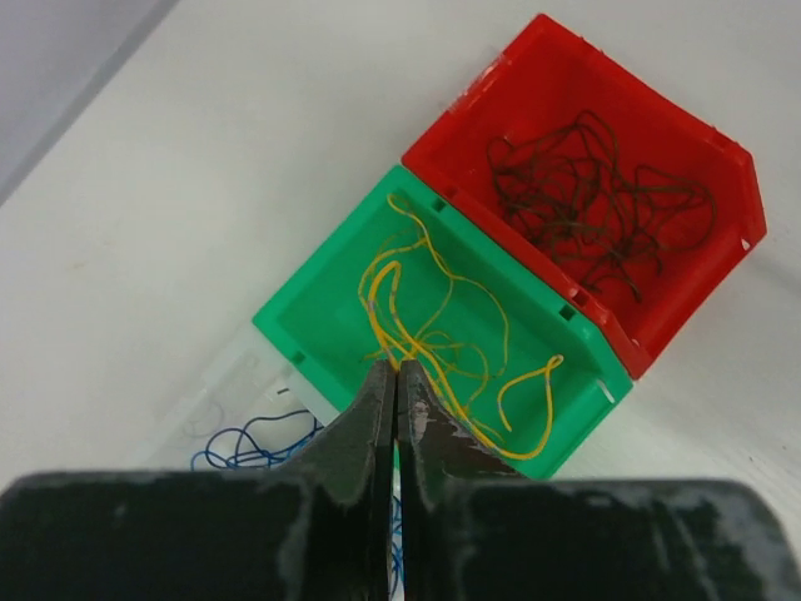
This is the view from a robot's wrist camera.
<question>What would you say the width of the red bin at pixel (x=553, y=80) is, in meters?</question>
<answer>About 0.119 meters.</answer>
